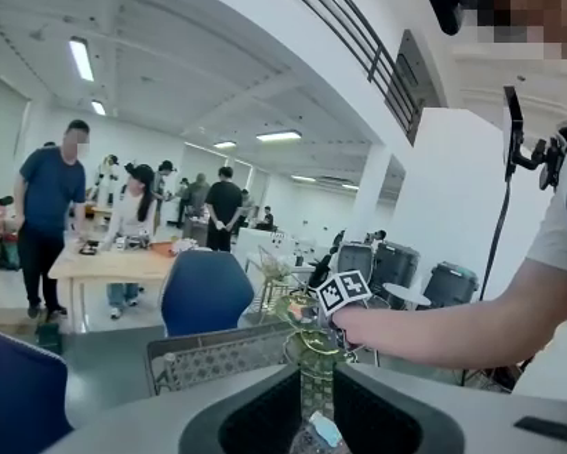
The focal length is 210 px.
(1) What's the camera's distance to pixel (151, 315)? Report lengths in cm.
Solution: 198.2 cm
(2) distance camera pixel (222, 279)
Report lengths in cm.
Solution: 97.0 cm
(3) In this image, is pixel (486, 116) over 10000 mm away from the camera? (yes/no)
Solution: no
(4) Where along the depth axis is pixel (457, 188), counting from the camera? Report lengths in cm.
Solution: 258.4 cm
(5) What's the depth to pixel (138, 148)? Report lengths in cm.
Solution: 495.9 cm
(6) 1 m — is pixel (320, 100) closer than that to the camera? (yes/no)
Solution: no
